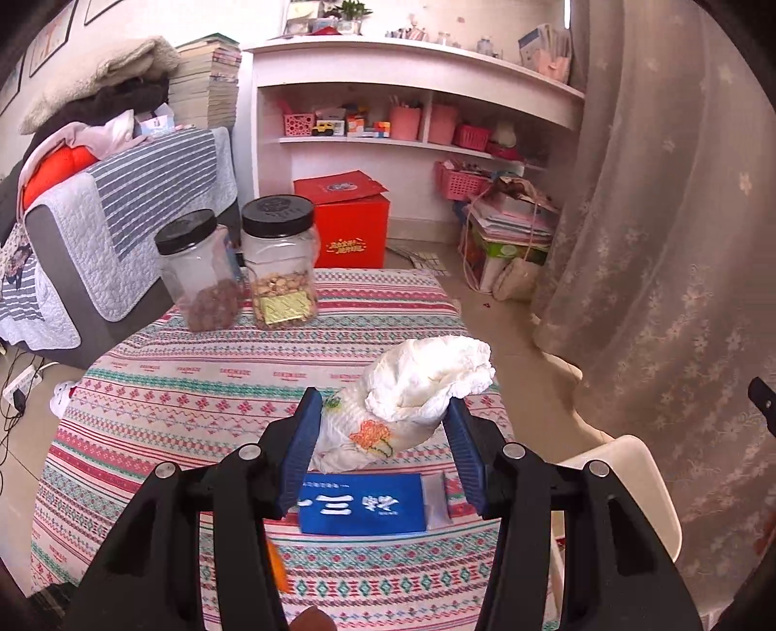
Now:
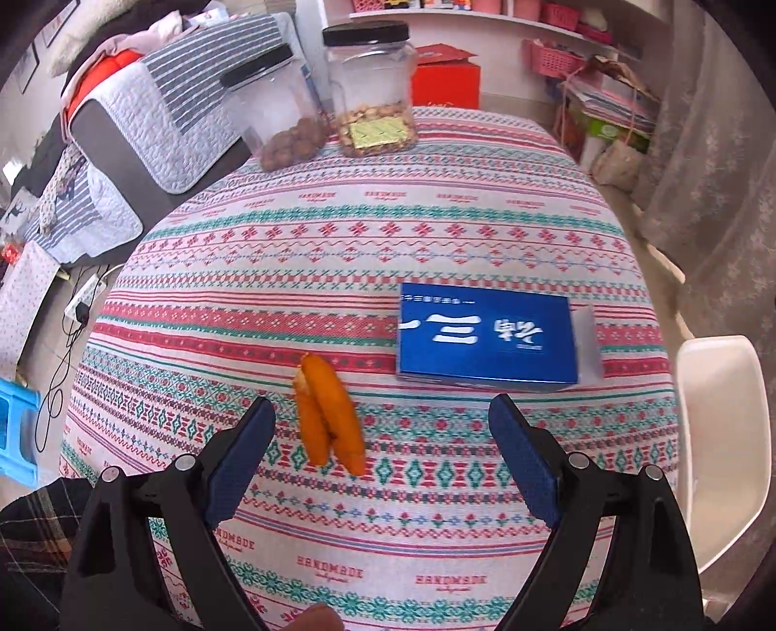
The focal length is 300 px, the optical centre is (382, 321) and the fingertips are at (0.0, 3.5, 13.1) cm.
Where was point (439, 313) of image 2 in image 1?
[324, 494]
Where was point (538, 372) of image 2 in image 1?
[394, 528]
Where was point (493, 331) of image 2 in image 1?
[361, 505]
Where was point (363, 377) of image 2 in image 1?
[279, 528]
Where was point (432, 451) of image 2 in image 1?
[332, 575]
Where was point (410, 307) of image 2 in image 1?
[304, 490]
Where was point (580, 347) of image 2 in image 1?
[428, 505]
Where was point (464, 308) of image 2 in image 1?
[341, 490]
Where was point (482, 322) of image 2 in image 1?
[354, 499]
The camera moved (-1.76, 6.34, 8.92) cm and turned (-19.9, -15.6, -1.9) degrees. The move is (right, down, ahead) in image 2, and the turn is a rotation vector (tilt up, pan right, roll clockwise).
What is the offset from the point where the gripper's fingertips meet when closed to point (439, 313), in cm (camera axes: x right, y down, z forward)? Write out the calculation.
Match in image 1: (324, 494)
Lens distortion: too large to triangulate
Estimated depth ~ 16.2 cm
Right of the camera = (x - centre x) * depth / focal length = (439 - 382) * 16.2 / 300 = 3.1 cm
Down from the camera = (y - centre y) * depth / focal length = (313 - 321) * 16.2 / 300 = -0.4 cm
Offset = (right, down, depth) - fingertips = (3.1, -0.4, 16.2) - (0.0, 3.5, 13.1) = (3.1, -3.9, 3.1) cm
Between the fingers? no
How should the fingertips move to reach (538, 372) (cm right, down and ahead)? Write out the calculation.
Match in image 1: (394, 528)
Lens distortion: too large to triangulate
Estimated depth ~ 14.1 cm
Right of the camera ~ 8.2 cm
Down from the camera ~ 2.7 cm
Offset = (right, down, depth) - fingertips = (8.2, 2.7, 14.1) - (0.0, 3.5, 13.1) = (8.2, -0.8, 1.0) cm
Between the fingers? no
